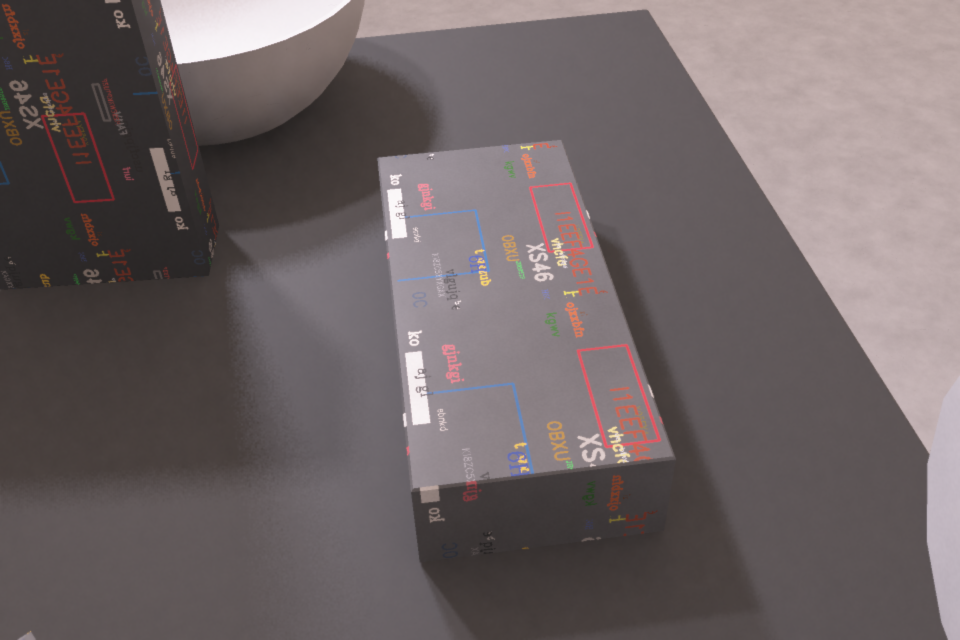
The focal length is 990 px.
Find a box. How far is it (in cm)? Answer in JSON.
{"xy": [514, 358], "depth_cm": 35.0}
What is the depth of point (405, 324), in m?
0.365
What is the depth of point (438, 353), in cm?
35.3
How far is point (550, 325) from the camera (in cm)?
36.2
